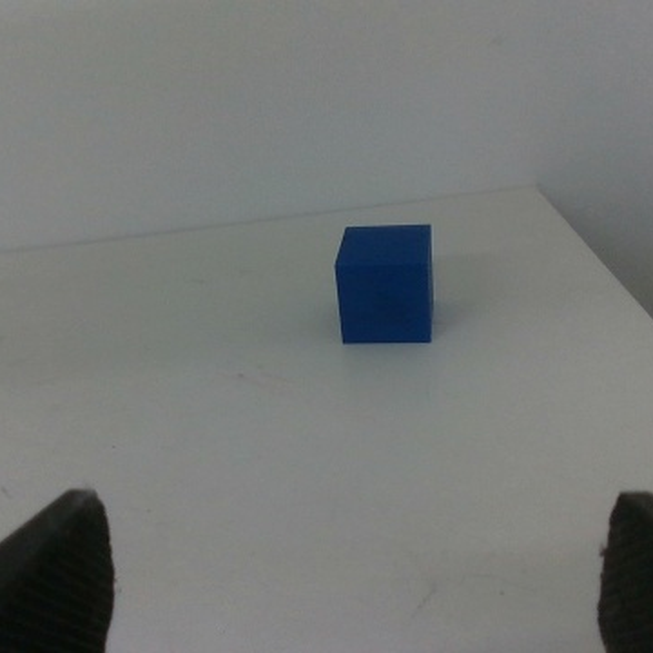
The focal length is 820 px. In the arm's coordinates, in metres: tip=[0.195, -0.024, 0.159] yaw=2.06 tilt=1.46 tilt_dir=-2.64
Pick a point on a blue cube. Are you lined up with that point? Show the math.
Blue cube: pixel (383, 285)
Going straight down, the gripper lands: below the image
Gap right in the image ≈ 0.018 m
Gap up in the image ≈ 0.306 m
Image right, in the arm's axes = (cos(yaw), sin(yaw)) = (cos(2.06), sin(2.06)) = (-0.470, 0.883)
Image up, in the arm's axes = (-sin(yaw), cos(yaw)) = (-0.883, -0.470)
Move = gap right × image right + gap up × image up = 0.018 × (-0.470, 0.883) + 0.306 × (-0.883, -0.470) = (-0.279, -0.128) m
Target = tip + move = (0.195, -0.024) + (-0.279, -0.128) = (-0.084, -0.152) m
Length of the move = √((-0.279)² + (-0.128)²) = 0.307 m
Lined up (within 0.02 m)? 0.307 ≥ 0.02, so no
